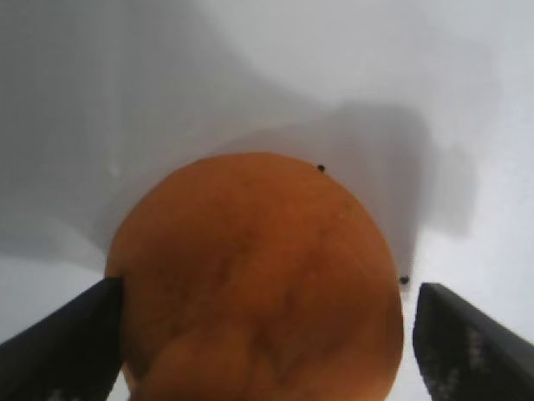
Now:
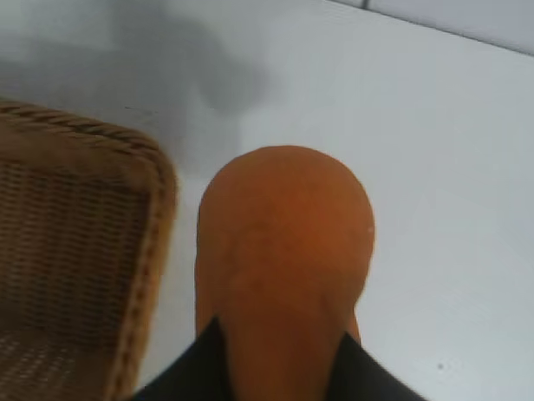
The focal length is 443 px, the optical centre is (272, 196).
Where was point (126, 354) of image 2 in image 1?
out of view
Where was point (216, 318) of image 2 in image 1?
on the gripper
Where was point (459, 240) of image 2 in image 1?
out of view
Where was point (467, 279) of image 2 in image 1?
out of view
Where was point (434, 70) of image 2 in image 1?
out of view
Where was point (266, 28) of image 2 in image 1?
out of view
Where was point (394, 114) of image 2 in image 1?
out of view
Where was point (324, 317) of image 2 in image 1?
on the gripper
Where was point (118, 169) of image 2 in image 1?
out of view
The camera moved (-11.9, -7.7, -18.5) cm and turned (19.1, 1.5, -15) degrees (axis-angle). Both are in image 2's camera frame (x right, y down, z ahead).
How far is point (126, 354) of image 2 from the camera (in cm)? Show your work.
Match in image 1: out of view, so can't triangulate
Estimated depth ≈ 25.2 cm
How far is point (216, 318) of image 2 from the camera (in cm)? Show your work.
Match in image 1: it moves with the camera, so can't triangulate
Estimated depth ≈ 9.6 cm
